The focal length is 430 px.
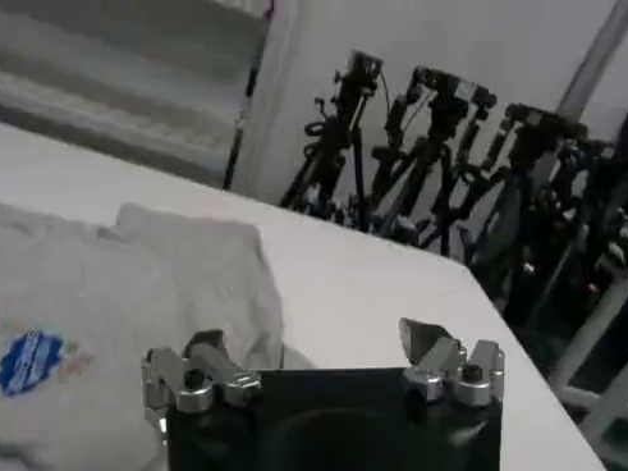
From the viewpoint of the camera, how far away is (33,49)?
1.29 metres

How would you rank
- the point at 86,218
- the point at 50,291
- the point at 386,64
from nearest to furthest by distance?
the point at 50,291, the point at 86,218, the point at 386,64

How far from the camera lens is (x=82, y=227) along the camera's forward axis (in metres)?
0.46

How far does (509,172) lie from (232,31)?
0.92 meters

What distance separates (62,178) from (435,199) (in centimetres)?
109.6

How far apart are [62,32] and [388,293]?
1321 mm

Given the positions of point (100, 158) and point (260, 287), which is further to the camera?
point (100, 158)

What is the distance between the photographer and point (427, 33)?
146.5 centimetres

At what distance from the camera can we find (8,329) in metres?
0.31

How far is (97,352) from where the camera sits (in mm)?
319

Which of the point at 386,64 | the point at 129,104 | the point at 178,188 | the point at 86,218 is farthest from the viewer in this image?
the point at 386,64

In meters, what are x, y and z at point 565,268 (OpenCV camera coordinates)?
(0.762, 0.099, 1.277)

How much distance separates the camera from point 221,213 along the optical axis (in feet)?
2.02

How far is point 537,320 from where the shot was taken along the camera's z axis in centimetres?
131.7

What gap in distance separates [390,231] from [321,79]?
61.1cm

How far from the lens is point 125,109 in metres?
1.16

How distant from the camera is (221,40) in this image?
1284 mm

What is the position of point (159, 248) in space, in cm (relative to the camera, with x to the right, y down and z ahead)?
(-17.3, 1.5, 47.2)

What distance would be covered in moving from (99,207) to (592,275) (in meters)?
1.30

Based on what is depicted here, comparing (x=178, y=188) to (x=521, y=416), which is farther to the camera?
(x=178, y=188)

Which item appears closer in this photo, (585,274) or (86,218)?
(86,218)

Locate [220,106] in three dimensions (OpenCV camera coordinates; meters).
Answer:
(-0.300, -0.411, 1.361)

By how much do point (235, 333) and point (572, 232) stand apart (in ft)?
3.96
